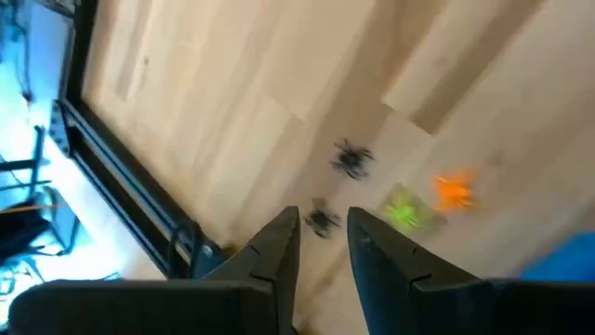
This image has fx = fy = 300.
If the arm carries something sideways from the orange spider at pixel x=455, y=190 to the small black spider at pixel x=323, y=221, which direction does it move across the picture, right or left?
Answer:
left
Imagine showing someone this image flipped left-to-right; which object would they see farther left, the small black spider at pixel x=323, y=221 or the orange spider at pixel x=455, y=190?
Answer:
the orange spider
When the green spider at pixel x=404, y=211 is dragged toward the photo's centre, which side of it trails, left or right?
Answer:
right
Does the green spider at pixel x=404, y=211 come after or before the image centre in a left-to-right scan?
Answer:
after
